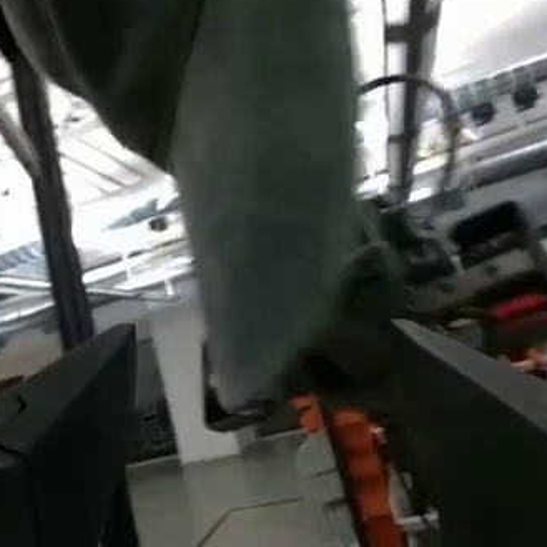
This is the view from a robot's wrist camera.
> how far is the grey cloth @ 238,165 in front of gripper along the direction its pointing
48 millimeters.
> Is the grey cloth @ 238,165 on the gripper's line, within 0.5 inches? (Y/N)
N.
